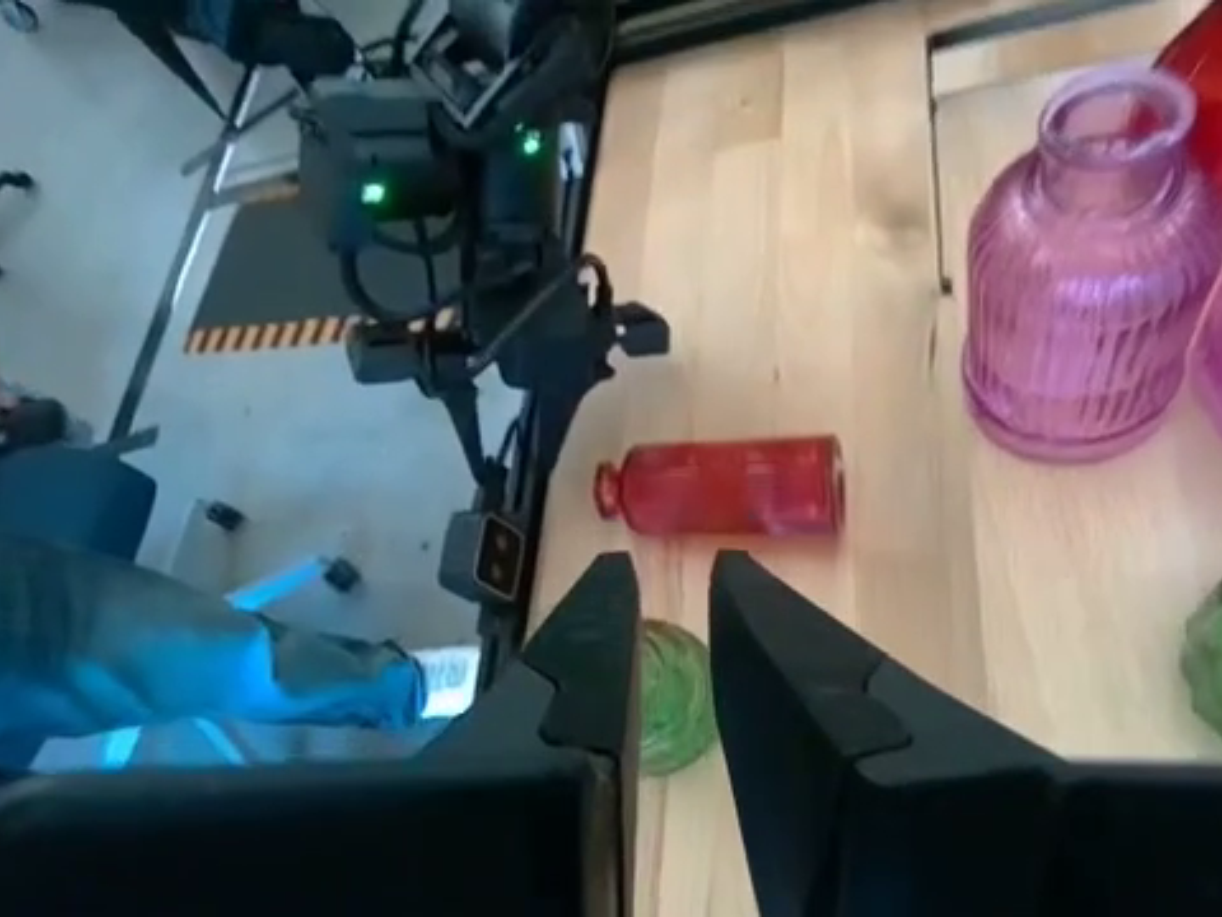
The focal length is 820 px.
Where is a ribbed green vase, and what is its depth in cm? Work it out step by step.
Pixel: (678, 711)
Edges: (678, 627), (678, 770)
Span in pixels = 770 - 627 = 143 px
Real span ≈ 6.8 cm
Distance from the camera = focal length × real span / span in pixels = 820 × 6.8 / 143 = 39.0 cm
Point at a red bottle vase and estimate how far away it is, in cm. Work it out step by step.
Pixel: (765, 485)
Edges: (719, 444), (719, 533)
Span in pixels = 533 - 444 = 89 px
Real span ≈ 4.5 cm
Distance from the camera = focal length × real span / span in pixels = 820 × 4.5 / 89 = 41.5 cm
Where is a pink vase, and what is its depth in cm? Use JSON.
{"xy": [1103, 217], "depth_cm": 21.4}
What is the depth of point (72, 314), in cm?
234.7
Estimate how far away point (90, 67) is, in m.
2.98
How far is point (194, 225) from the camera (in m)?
2.29
